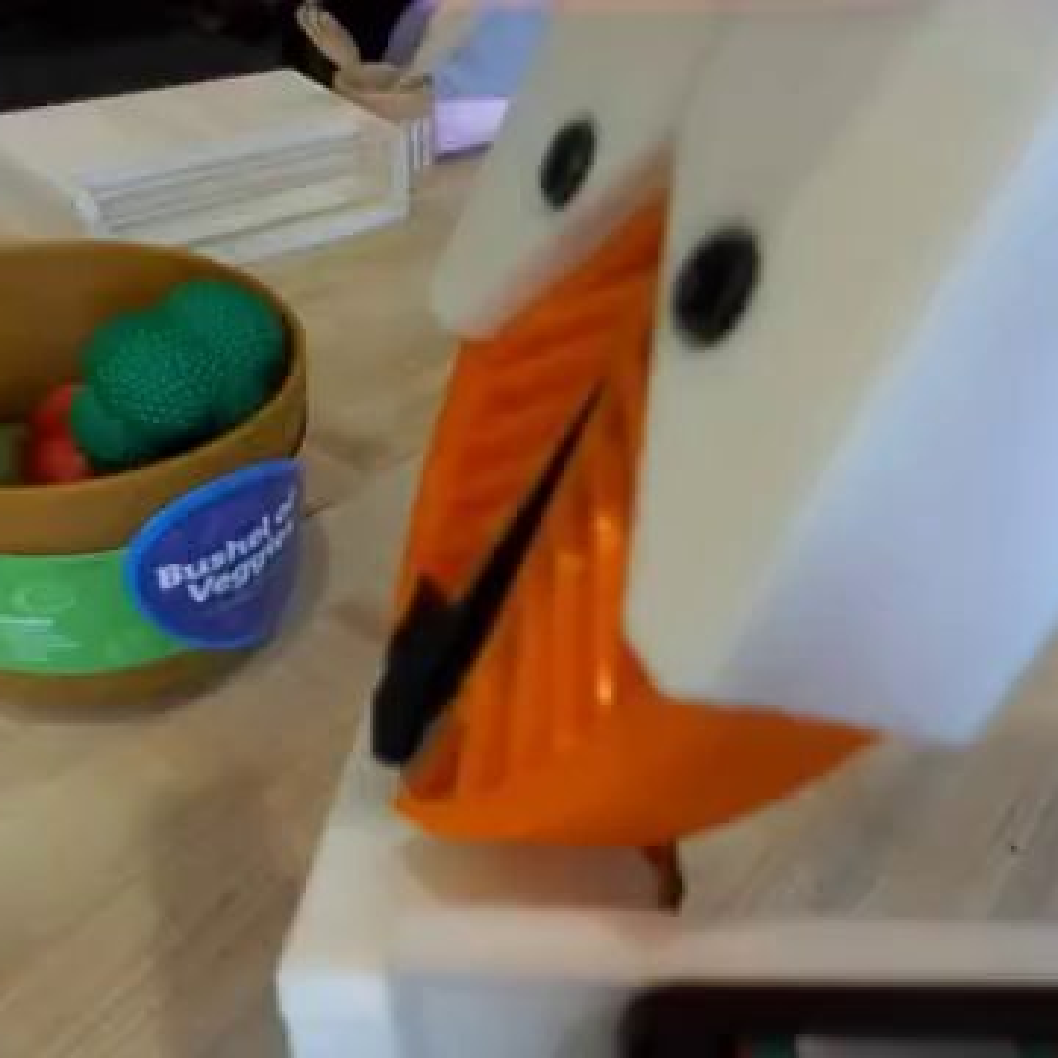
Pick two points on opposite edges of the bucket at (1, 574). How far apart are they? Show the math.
Physical size ≈ 15.7 cm
Opposite edges: (41, 245), (41, 703)
Apparent size = 703 - 245 = 458 px
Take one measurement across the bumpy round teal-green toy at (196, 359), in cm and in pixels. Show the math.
Physical size ≈ 6.8 cm
Opposite edges: (71, 423), (276, 320)
Apparent size = √((276 - 71)² + (423 - 320)²) = 229 px
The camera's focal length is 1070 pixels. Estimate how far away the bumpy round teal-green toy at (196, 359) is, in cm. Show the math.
Depth = focal length · physical size / apparent size = 1070 · 6.8 / 229 = 31.8 cm
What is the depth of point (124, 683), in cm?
33.6
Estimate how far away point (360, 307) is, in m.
0.561
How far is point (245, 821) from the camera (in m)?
0.322
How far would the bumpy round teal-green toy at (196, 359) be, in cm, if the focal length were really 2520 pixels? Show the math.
Depth = focal length · physical size / apparent size = 2520 · 6.8 / 229 = 74.8 cm
